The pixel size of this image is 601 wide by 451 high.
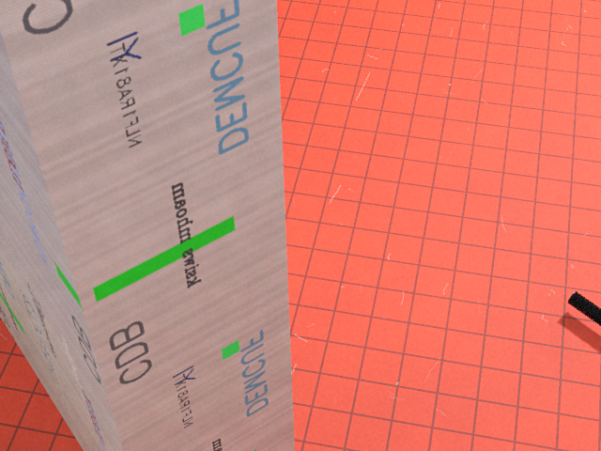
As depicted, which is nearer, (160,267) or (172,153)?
(172,153)

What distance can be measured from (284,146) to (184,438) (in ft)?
0.667

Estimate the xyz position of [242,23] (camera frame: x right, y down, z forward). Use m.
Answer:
(-0.011, -0.040, 0.205)

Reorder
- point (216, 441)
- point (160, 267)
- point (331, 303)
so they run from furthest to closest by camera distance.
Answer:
1. point (331, 303)
2. point (216, 441)
3. point (160, 267)

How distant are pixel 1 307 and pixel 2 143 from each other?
0.181 metres

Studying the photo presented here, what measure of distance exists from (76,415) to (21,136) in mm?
161

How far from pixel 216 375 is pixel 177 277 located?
48 mm

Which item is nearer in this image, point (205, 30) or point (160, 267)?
point (205, 30)

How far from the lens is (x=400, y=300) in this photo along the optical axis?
414 millimetres

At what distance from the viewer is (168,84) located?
20.3 centimetres

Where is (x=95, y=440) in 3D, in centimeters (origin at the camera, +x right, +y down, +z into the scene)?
(-6.4, 6.7, 32.5)

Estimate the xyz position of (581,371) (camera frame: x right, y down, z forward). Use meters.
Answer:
(0.106, 0.055, 0.391)

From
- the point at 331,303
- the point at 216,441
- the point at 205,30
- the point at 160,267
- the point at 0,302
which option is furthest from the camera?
the point at 331,303

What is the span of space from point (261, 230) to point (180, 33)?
6.9cm

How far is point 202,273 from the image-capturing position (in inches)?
9.84

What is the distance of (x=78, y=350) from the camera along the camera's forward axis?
10.51 inches

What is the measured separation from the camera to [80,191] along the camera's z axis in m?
0.208

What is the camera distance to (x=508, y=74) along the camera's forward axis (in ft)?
1.646

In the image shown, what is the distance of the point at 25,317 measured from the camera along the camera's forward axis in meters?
0.334

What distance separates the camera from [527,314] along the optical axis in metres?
0.408

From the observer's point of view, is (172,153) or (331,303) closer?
(172,153)

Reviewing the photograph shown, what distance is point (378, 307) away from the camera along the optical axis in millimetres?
412

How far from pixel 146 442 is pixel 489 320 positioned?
0.558 ft
